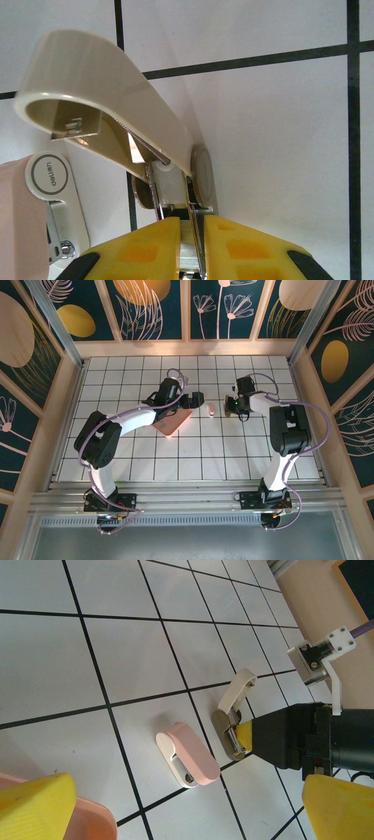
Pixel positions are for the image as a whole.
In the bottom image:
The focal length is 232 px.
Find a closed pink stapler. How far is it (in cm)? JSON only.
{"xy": [190, 758], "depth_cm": 20.7}
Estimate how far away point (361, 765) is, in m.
0.194
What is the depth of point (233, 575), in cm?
45.2
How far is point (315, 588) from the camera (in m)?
0.563
